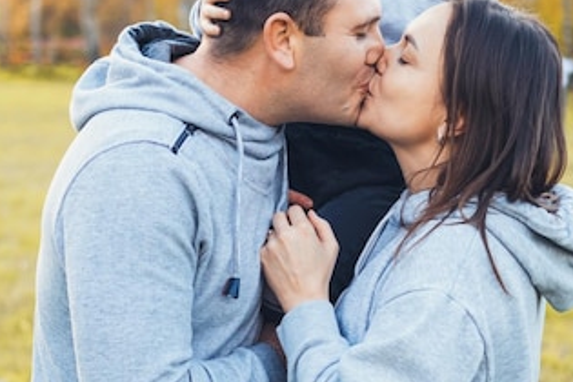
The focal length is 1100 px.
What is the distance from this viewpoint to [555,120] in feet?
7.01

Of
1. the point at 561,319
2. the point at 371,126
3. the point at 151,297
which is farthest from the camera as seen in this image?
the point at 561,319

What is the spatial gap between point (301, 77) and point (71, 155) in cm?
47

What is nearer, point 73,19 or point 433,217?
point 433,217

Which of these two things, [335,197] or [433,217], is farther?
[335,197]

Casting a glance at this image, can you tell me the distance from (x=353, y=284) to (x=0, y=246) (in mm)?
7577

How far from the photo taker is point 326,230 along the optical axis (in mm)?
2234

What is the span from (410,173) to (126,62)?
0.62 m

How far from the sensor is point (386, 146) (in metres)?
2.54

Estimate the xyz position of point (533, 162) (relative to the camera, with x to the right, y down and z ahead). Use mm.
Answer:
(470, -54, 2081)

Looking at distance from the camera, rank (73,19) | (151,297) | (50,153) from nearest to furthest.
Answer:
(151,297) < (50,153) < (73,19)

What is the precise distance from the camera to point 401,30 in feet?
9.36

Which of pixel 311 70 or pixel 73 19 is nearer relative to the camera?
pixel 311 70

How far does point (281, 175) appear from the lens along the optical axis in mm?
2344

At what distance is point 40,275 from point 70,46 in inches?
1896

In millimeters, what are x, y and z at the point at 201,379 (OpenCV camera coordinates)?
(-152, 336, 1980)

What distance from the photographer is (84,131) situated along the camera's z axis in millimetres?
2131

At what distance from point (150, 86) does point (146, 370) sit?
56 centimetres

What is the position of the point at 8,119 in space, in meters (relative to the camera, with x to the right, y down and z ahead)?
(-5.08, -1.31, 20.36)

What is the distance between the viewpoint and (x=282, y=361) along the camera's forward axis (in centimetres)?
221

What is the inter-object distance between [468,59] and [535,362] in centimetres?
61

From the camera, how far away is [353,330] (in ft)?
7.05

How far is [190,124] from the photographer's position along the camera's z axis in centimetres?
210
